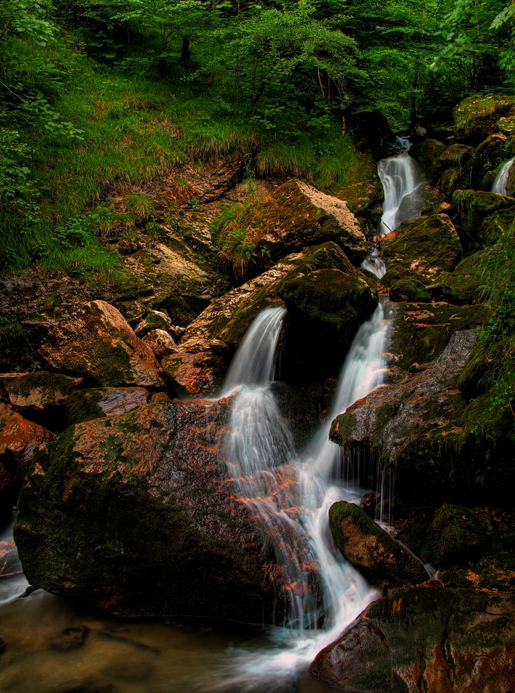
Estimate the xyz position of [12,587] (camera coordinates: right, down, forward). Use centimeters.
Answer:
(-246, 242, 443)

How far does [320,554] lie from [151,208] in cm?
791

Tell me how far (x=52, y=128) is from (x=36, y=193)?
134cm

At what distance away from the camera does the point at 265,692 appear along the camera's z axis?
3176mm

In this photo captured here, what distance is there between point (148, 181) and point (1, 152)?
3096 millimetres

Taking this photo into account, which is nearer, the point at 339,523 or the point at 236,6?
the point at 339,523

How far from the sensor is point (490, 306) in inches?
160

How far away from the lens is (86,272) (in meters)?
8.30

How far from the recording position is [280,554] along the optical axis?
13.0ft

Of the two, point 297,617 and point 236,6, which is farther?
point 236,6

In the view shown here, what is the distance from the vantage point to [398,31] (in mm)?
12250

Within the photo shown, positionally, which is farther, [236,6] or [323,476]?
[236,6]

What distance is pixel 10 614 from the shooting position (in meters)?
4.02

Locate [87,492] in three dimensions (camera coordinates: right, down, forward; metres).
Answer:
(-1.49, 1.28, 3.87)

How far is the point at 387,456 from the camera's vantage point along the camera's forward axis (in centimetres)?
438

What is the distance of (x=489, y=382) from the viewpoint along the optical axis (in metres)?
4.16

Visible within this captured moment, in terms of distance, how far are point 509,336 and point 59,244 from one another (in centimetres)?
783

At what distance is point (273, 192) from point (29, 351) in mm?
5775

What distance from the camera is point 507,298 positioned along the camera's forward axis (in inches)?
140

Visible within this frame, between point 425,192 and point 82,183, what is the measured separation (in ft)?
27.5

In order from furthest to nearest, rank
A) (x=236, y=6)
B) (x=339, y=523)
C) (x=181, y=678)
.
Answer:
(x=236, y=6)
(x=339, y=523)
(x=181, y=678)

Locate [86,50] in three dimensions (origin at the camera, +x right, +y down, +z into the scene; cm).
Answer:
(-480, -831, 1237)

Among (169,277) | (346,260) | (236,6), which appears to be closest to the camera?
(346,260)
